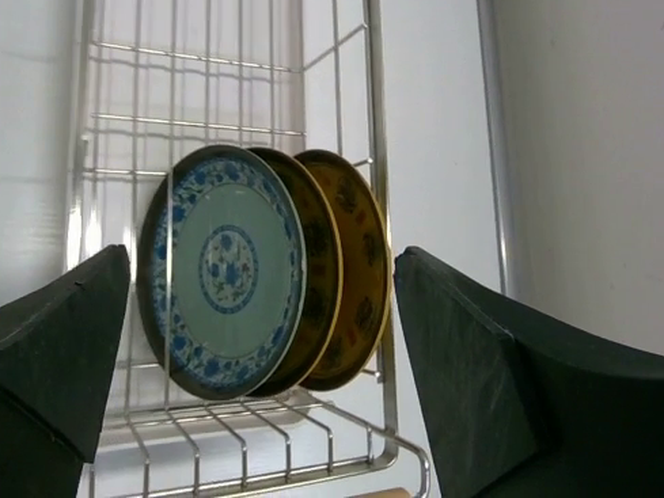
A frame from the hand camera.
From the teal plate at x=223, y=270, is the gripper toward the right or left edge of the image?
a. left
b. right
Answer:
b
Please indicate whether the robot's gripper is to the left or right of the rack at x=171, y=270 in the image.
a. right
b. left
Answer:
a
